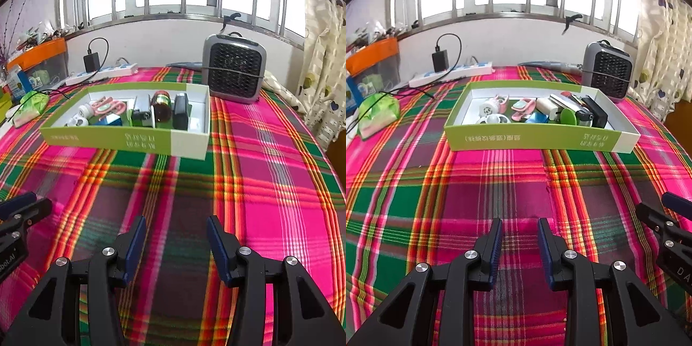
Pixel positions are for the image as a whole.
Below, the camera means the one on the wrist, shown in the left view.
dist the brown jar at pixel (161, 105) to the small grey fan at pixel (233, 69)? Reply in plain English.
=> The distance is about 15.6 cm.
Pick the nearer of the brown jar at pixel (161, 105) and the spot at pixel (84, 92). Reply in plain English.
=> The brown jar at pixel (161, 105).
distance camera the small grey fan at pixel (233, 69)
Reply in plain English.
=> Maybe 23.4 cm.
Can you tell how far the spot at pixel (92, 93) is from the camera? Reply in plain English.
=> Looks like 27.9 cm.
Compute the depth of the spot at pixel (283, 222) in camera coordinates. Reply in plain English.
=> The depth is 12.6 cm.
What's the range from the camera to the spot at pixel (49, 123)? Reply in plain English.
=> It's roughly 19.6 cm from the lens.
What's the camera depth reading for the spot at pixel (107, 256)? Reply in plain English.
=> It's about 7.0 cm away.
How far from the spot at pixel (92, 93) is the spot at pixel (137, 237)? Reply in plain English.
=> That's roughly 31.2 cm.
